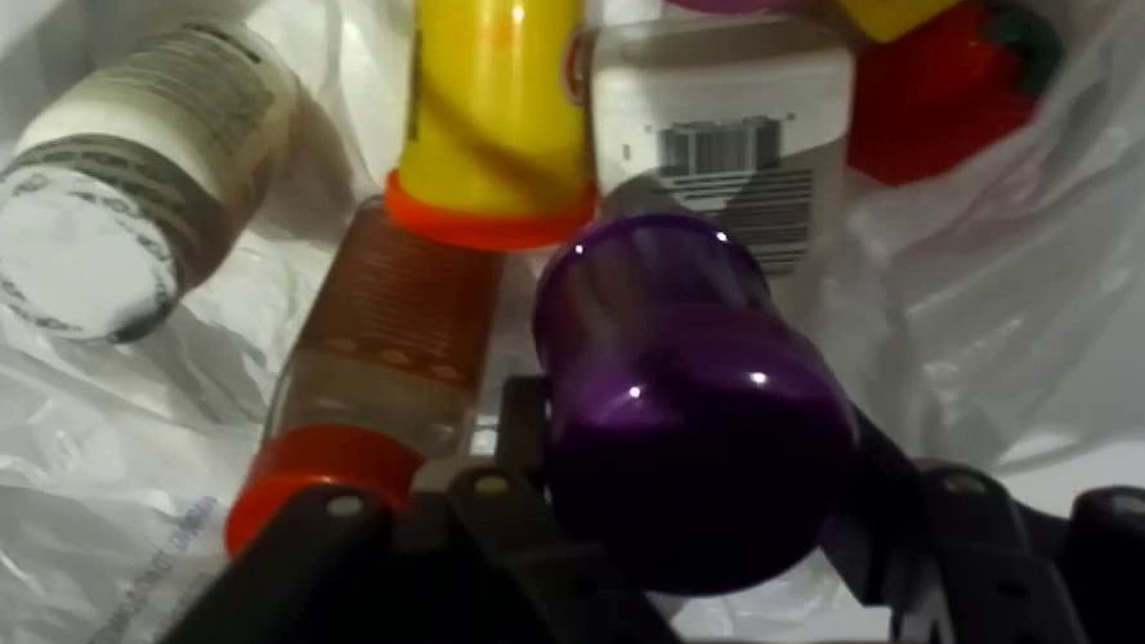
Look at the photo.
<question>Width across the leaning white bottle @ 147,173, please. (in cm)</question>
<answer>around 4.5 cm</answer>
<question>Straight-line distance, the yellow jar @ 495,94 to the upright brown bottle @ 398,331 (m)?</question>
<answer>around 0.056 m</answer>
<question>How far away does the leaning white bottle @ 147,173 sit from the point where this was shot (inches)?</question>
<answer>around 7.1 in</answer>
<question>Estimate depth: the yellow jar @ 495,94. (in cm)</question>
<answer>around 20.3 cm</answer>
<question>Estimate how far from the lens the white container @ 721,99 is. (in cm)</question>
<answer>around 20.3 cm</answer>
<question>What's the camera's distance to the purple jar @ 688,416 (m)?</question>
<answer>around 0.125 m</answer>
